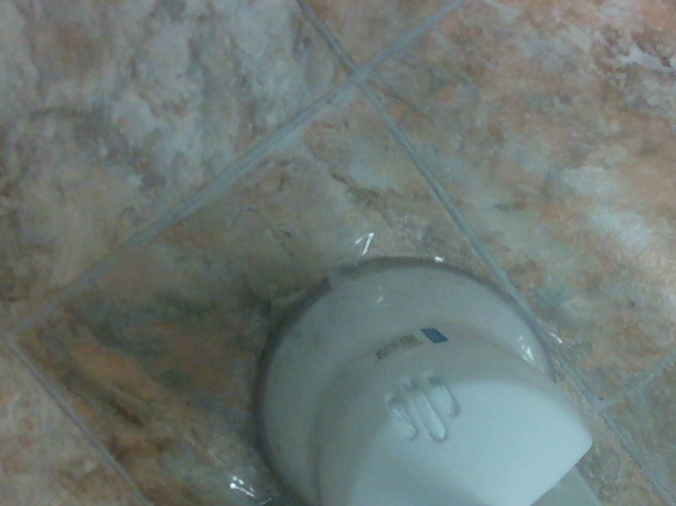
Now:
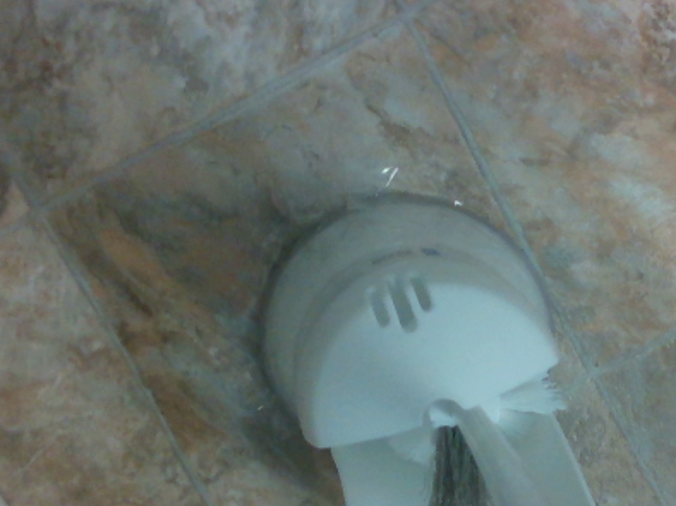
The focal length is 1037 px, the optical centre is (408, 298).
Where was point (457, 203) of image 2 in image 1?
[438, 259]
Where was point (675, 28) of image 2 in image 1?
[627, 52]
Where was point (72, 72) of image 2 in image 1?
[20, 188]
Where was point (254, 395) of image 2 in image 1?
[261, 488]
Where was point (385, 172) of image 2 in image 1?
[360, 240]
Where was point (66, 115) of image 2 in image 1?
[19, 234]
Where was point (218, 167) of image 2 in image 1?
[188, 261]
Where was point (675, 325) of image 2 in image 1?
[672, 347]
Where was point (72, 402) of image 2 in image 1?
out of view
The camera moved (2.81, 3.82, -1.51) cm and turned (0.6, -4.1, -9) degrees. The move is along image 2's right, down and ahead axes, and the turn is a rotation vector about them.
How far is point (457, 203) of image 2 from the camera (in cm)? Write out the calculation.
In image 1: (438, 259)
Lens distortion: small
Corrected for the turn = (438, 259) rotated by (-0.6, 4.1, 9) degrees = (517, 281)
Parallax in y = 281 - 203 = 78 px
Pixels from centre = 281 - 298 = -17 px
Depth = (focal length * move down - pixels from centre * move ahead) / parallax = (1037 * 3.82 - (-17) * (-1.51)) / 78 = (3961.34 - 25.67) / 78 = 3935.67 / 78 = 50.5 cm
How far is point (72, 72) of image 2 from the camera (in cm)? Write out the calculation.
In image 1: (20, 188)
Lens distortion: small
Corrected for the turn = (20, 188) rotated by (-0.6, 4.1, 9) degrees = (123, 149)
Parallax in y = 149 - 72 = 77 px
Pixels from centre = 149 - 298 = -149 px
Depth = (focal length * move down - pixels from centre * move ahead) / parallax = (1037 * 3.82 - (-149) * (-1.51)) / 77 = (3961.34 - 224.99) / 77 = 3736.35 / 77 = 48.5 cm
